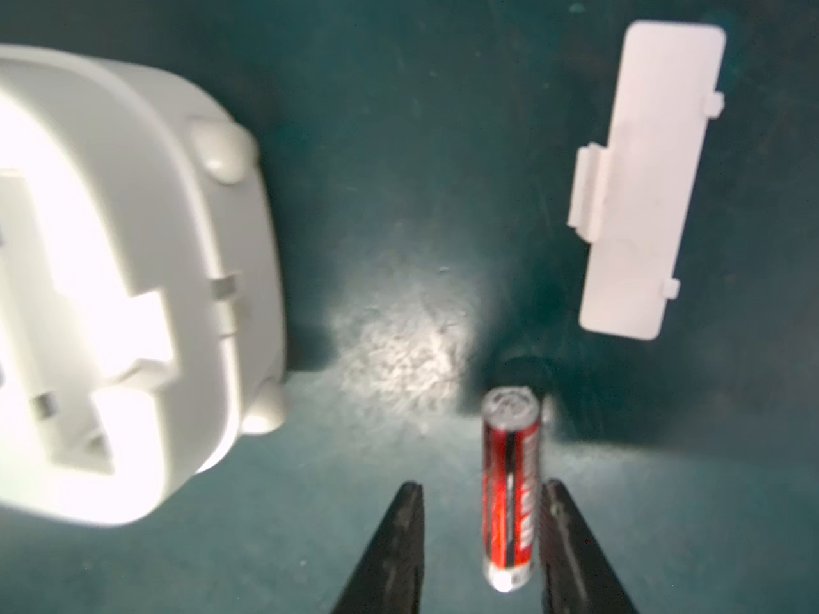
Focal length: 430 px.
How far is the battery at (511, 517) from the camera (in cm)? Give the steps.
True span ~ 4.9 cm
Edges: (511, 386), (511, 590)
Apparent span = 590 - 386 = 204 px
Distance = focal length * true span / apparent span = 430 * 4.9 / 204 = 10.3 cm
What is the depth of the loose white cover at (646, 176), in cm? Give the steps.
True span ~ 2.4 cm
Edges: (576, 159), (692, 188)
Apparent span = sqrt((692 - 576)**2 + (188 - 159)**2) = 120 px
Distance = focal length * true span / apparent span = 430 * 2.4 / 120 = 8.6 cm
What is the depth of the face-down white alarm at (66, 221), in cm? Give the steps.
True span ~ 8.9 cm
Edges: (66, 52), (66, 521)
Apparent span = 521 - 52 = 469 px
Distance = focal length * true span / apparent span = 430 * 8.9 / 469 = 8.2 cm
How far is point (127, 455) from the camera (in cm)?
8.4
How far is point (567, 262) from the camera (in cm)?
9.7
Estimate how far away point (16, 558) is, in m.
0.187
